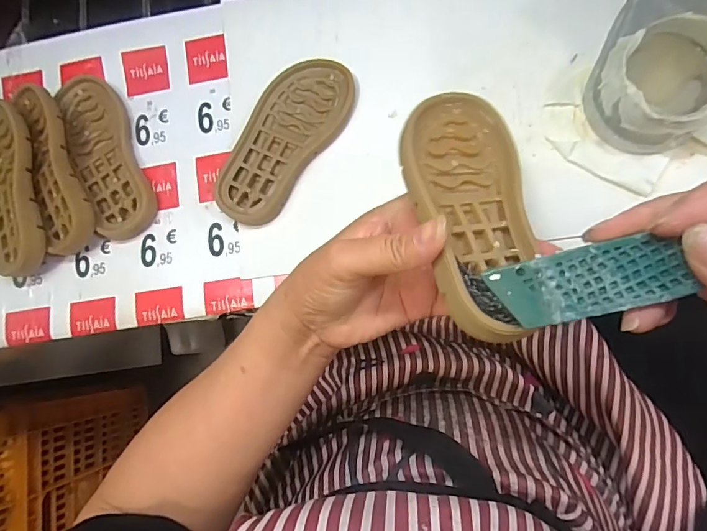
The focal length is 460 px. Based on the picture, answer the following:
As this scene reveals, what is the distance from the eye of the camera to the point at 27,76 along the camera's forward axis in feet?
1.330

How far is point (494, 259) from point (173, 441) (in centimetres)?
22.1

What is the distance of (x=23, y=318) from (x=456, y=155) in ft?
1.180

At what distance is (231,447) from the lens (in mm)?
278

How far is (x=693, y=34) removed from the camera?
0.309m

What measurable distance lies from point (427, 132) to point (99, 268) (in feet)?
0.928

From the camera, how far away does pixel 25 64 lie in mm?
415

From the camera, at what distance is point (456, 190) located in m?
0.242

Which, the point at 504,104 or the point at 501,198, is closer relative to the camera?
the point at 501,198

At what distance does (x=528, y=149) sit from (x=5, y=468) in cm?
91.6

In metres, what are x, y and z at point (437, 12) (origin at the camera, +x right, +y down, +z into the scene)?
(0.067, -0.202, 0.366)

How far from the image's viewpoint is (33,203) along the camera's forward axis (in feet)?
1.177

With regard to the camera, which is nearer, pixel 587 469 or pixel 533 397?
pixel 587 469

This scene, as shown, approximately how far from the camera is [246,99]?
1.246 feet

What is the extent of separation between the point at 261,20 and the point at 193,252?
201 millimetres

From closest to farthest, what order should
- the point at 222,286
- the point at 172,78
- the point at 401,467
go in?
the point at 401,467, the point at 222,286, the point at 172,78

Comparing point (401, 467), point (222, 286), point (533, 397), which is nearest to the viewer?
point (401, 467)

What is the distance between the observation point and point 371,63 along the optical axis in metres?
0.366

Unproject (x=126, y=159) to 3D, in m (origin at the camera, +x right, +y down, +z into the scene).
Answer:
(-0.184, -0.086, 0.371)

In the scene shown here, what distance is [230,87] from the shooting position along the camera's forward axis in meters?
0.384

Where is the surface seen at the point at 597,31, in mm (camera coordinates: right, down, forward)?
(186, -178, 349)

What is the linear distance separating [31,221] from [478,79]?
14.26 inches
